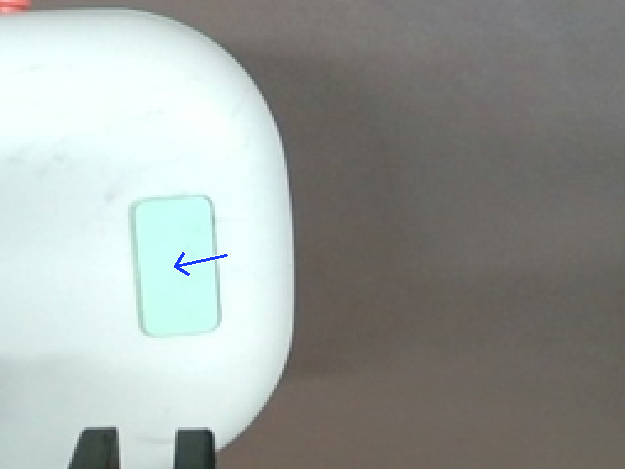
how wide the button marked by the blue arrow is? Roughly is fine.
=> about 1 inch
